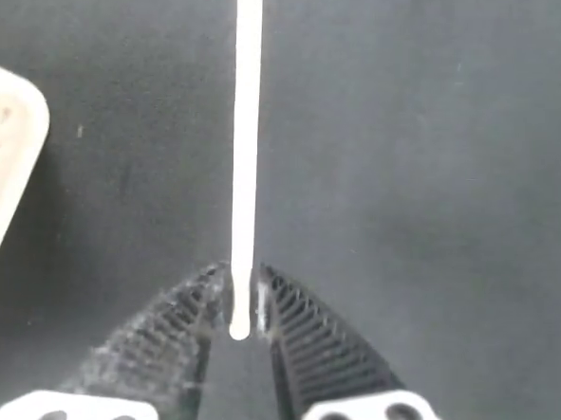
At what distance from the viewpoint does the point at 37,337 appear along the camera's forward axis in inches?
9.20

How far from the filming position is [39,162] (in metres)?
0.223

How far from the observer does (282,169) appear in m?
0.237

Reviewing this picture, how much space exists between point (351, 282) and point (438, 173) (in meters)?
0.079

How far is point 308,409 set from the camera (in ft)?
0.267

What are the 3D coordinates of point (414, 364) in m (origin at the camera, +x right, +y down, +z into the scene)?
(0.076, 0.088, 0.249)

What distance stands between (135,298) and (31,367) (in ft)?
0.225

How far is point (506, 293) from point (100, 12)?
267mm

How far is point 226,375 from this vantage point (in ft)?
0.785

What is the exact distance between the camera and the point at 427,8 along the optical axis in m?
0.237

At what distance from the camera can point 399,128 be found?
0.243 m

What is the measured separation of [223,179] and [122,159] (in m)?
0.055

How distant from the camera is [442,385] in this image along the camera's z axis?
0.253 m

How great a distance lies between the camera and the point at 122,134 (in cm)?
22.9

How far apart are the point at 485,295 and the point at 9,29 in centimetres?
28.9

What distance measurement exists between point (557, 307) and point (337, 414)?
9.02 inches

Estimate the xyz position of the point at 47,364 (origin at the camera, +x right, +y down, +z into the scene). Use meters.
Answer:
(-0.129, 0.086, 0.236)

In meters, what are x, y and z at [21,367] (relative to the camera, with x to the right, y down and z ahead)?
(-0.144, 0.087, 0.235)
